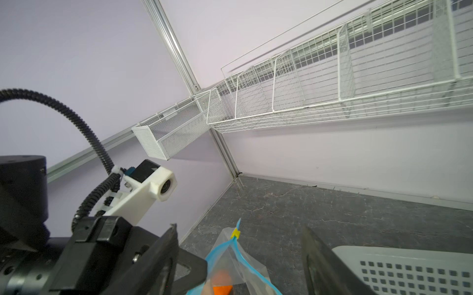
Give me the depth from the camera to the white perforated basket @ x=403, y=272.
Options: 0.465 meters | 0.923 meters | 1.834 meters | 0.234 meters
0.234 meters
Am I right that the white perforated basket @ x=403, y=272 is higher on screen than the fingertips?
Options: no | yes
no
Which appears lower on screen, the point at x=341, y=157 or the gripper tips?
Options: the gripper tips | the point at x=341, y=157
the gripper tips
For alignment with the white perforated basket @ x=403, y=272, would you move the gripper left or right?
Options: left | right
right
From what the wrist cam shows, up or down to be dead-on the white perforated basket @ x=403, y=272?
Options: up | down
down
